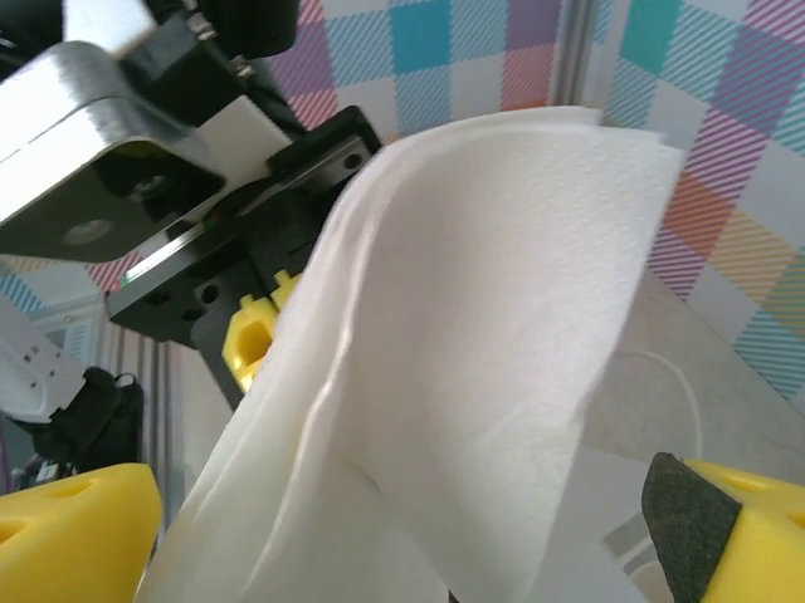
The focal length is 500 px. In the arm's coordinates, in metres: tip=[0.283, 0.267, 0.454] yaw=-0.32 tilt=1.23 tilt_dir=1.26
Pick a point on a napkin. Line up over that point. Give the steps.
Napkin: pixel (503, 314)
Spot straight below the gripper: below the picture
Offset right in the picture ≈ 0.021 m
Offset up in the picture ≈ 0.029 m
Picture right, in the arm's axes = (cos(yaw), sin(yaw)) = (cos(-0.32), sin(-0.32)) = (0.949, -0.315)
Picture up, in the arm's axes = (-sin(yaw), cos(yaw)) = (0.315, 0.949)
Move = offset right · picture right + offset up · picture up = 0.021 · (0.949, -0.315) + 0.029 · (0.315, 0.949) = (0.029, 0.021) m
Goal = tip + move = (0.283, 0.267) + (0.029, 0.021) = (0.312, 0.288) m
Distance to move = √(0.029² + 0.021²) = 0.036 m
Lined up to begin with (within 0.02 m)? 0.036 ≥ 0.02, so no
